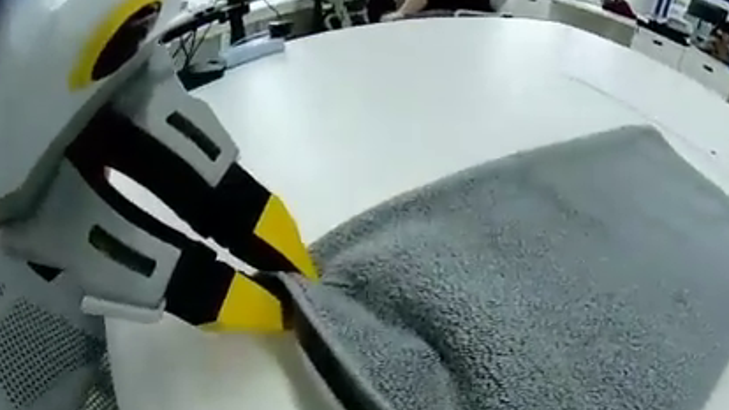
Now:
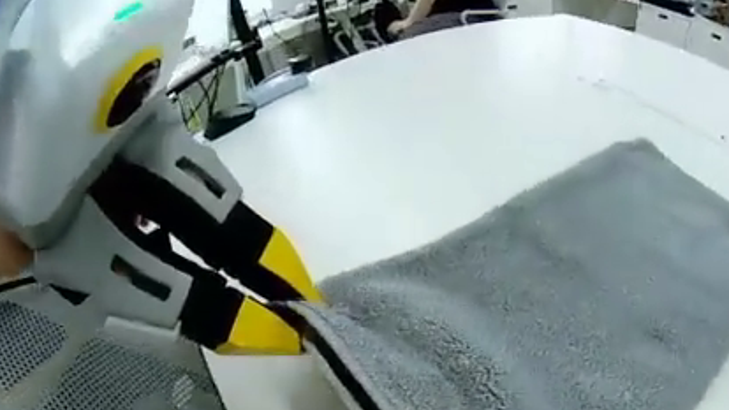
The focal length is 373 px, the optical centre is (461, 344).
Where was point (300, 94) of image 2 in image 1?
[276, 58]
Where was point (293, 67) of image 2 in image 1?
[271, 31]
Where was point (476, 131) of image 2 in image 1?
[457, 107]
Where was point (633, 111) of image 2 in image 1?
[625, 115]
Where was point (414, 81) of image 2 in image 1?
[399, 57]
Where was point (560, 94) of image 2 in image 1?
[551, 87]
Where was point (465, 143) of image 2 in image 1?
[444, 117]
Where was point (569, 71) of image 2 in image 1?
[562, 69]
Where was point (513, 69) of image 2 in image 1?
[504, 59]
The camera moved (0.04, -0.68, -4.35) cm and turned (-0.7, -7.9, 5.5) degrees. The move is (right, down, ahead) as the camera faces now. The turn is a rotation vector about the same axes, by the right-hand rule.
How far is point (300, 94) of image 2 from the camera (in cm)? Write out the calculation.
Same point in image 1: (276, 58)
Lens distortion: too large to triangulate
Depth ≈ 47.8 cm
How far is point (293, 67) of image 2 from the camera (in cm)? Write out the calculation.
Same point in image 1: (271, 31)
Lens distortion: too large to triangulate
Depth ≈ 47.0 cm
